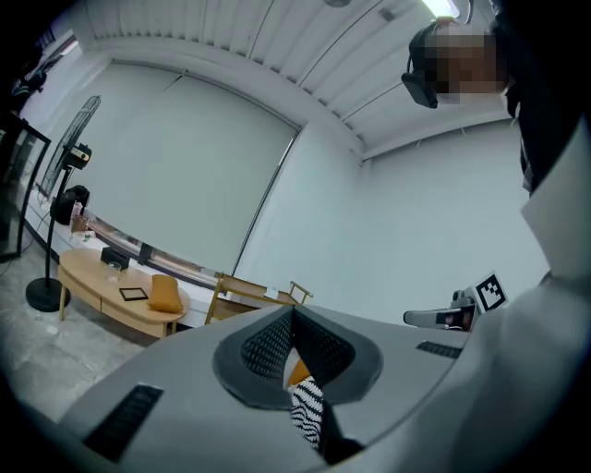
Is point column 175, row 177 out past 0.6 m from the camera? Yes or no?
yes

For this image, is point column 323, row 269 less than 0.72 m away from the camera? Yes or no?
no

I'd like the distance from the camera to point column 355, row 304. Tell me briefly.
Point column 355, row 304 is at a depth of 1.26 m.

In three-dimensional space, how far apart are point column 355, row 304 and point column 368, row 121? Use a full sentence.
A straight line from point column 355, row 304 to point column 368, row 121 would be 2.16 m long.

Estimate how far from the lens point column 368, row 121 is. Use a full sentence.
The camera is separated from point column 368, row 121 by 1.32 m.

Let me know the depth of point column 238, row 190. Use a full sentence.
Along the camera's viewing axis, point column 238, row 190 is 1.26 m out.

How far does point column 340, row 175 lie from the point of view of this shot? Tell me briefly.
Point column 340, row 175 is at a depth of 1.62 m.

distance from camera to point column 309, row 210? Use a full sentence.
The range from the camera to point column 309, row 210 is 1.43 m.

